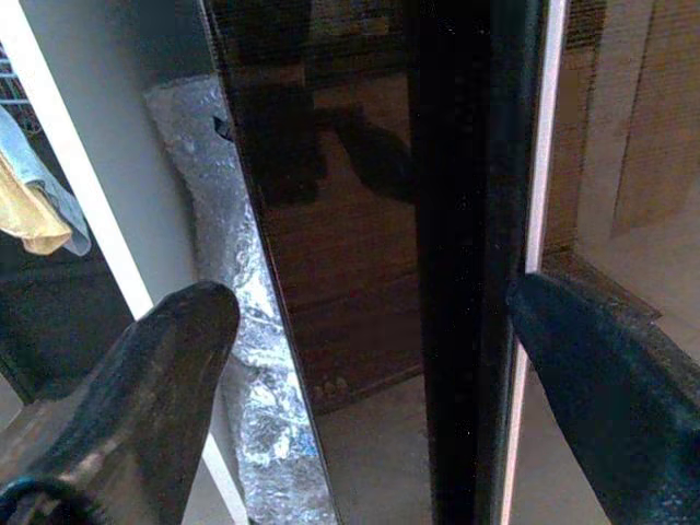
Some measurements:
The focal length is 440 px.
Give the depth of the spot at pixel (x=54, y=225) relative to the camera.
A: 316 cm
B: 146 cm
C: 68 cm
C
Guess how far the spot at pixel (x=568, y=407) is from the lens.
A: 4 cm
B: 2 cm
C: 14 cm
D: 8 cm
D
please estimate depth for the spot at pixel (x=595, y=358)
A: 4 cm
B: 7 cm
B
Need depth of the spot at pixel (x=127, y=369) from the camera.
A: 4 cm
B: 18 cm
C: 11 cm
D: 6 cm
D
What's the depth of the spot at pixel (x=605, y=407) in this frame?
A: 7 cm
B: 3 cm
A
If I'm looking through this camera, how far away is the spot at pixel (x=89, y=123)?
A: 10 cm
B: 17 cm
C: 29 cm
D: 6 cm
C
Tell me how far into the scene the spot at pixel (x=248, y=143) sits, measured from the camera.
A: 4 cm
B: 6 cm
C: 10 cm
C
